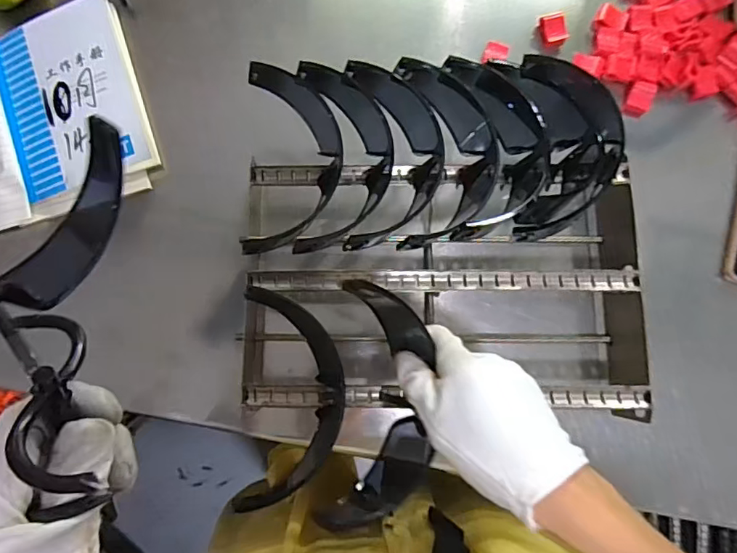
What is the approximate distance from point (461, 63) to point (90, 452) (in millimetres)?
365

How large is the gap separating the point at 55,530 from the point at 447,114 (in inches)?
14.61

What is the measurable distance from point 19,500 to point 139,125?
1.186 feet

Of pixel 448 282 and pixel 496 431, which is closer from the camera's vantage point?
pixel 496 431

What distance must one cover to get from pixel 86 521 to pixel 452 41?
0.489 meters

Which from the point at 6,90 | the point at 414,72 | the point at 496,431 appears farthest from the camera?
the point at 6,90

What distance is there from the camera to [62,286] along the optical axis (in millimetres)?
228

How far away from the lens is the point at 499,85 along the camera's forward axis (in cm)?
41.6

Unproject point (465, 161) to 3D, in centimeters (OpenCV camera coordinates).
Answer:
(7.8, -9.4, 43.7)

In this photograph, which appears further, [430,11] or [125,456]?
[430,11]

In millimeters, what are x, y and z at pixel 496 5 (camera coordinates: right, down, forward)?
(125, -268, 525)

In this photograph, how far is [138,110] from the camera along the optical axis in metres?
0.470

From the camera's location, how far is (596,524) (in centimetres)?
29.9

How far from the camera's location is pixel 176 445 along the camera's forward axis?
1.224 m

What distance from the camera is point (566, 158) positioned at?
428 millimetres

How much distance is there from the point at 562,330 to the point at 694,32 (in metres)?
0.306

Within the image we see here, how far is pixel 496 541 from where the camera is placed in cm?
44.2

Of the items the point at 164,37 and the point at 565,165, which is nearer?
the point at 565,165

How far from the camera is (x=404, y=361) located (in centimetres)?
36.0

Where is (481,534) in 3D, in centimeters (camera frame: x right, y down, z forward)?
(8.9, 20.5, 45.1)

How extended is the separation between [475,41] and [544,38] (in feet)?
0.218

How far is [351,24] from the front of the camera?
1.677ft

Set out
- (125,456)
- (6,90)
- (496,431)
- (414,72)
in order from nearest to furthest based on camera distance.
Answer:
1. (125,456)
2. (496,431)
3. (414,72)
4. (6,90)
